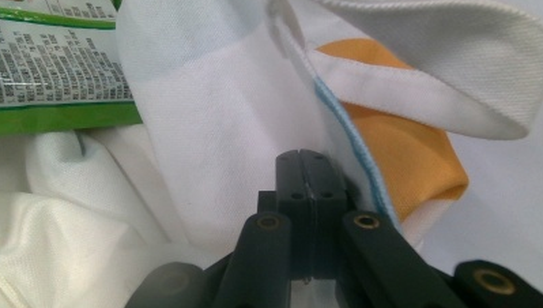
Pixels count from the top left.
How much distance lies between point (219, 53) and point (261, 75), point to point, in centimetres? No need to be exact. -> 3 centimetres.
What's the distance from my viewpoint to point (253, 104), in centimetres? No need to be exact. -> 10 centimetres.
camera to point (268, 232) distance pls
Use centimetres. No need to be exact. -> 7 centimetres.
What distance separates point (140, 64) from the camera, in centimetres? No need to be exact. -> 13 centimetres.
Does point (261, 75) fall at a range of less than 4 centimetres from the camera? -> No.
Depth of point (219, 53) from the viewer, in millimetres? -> 122 millimetres.
